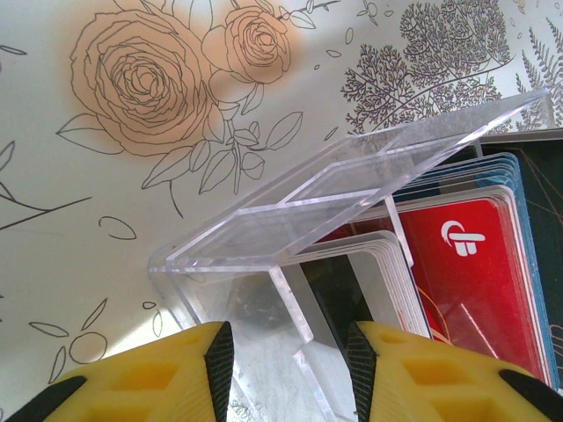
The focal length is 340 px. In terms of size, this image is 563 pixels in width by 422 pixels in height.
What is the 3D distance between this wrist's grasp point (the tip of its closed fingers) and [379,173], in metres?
0.052

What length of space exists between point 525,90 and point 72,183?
27.6 cm

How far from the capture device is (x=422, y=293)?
0.311ft

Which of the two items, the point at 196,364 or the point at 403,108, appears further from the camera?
the point at 403,108

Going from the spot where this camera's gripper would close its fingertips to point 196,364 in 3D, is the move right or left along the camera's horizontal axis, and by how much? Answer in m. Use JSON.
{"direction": "left", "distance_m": 0.019}

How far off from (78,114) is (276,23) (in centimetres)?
7.4

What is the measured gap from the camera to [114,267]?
0.097 metres

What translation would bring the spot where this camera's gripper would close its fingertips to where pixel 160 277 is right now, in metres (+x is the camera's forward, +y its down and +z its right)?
(0.010, -0.014, -0.040)

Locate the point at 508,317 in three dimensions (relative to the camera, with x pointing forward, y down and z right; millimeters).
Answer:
(90, 28, 59)

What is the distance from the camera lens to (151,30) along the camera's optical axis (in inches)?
3.91

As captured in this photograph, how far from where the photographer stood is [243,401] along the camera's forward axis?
0.402 feet

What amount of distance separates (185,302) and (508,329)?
3.66 inches

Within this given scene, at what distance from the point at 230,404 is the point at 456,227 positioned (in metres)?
0.095

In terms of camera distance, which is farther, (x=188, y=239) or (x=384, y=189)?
(x=188, y=239)

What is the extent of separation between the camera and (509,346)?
9.3 cm

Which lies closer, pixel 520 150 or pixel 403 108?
pixel 520 150

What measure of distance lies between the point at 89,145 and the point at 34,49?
2.5cm

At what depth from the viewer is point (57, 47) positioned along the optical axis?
8.7 cm

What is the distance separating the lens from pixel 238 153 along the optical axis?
117mm

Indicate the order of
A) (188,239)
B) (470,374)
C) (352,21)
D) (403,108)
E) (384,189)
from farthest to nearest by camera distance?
1. (403,108)
2. (352,21)
3. (188,239)
4. (384,189)
5. (470,374)

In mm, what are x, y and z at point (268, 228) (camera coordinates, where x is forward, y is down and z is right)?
(92, 4, -4)

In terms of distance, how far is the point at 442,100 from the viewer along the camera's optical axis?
180 mm

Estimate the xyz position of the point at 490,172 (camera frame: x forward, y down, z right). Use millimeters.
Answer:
(84, -10, 51)

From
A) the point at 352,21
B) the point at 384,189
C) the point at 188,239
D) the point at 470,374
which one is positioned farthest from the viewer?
the point at 352,21

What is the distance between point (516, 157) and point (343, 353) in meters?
0.070

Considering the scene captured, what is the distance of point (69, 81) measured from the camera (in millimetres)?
89

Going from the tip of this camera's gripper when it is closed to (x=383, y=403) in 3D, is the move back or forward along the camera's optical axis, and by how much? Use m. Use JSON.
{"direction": "back", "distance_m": 0.030}
